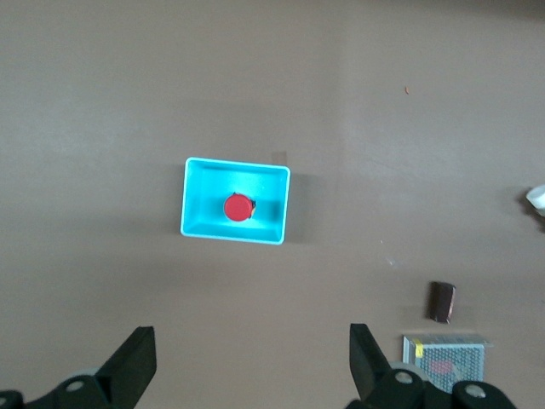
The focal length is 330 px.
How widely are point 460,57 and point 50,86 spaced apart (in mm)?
642

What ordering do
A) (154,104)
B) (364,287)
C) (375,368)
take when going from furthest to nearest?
(364,287)
(154,104)
(375,368)

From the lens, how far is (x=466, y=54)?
0.513 meters

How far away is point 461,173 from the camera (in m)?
0.532

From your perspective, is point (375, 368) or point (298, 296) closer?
point (375, 368)

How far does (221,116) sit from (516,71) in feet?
1.543

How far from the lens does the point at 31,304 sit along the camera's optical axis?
0.543 metres

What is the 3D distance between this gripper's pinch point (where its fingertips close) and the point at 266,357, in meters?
0.437

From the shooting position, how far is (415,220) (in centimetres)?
53.8

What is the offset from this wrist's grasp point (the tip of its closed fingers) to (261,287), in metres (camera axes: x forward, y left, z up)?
(0.382, 0.012, -0.069)

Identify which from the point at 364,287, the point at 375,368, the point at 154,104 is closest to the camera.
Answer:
the point at 375,368

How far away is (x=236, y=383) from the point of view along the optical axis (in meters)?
0.561

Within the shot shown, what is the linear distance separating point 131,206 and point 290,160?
0.267m

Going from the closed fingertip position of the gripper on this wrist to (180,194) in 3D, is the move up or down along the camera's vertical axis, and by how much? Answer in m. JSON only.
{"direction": "up", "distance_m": 0.084}

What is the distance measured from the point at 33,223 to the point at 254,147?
37.8cm

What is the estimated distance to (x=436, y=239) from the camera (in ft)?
1.777

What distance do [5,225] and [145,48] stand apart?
1.188ft

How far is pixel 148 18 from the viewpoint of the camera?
50.2 cm

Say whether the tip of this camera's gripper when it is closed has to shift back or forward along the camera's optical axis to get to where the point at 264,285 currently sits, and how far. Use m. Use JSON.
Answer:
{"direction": "forward", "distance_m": 0.381}

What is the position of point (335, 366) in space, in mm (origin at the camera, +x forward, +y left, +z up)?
(561, -102, -271)

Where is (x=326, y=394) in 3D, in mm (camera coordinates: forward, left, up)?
(565, -89, -322)

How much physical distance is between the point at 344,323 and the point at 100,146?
0.490m

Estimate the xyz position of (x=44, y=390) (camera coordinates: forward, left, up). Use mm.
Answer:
(557, 391, -310)

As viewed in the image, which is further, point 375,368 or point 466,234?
point 466,234

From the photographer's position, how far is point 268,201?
536 millimetres

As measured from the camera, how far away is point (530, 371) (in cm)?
56.6
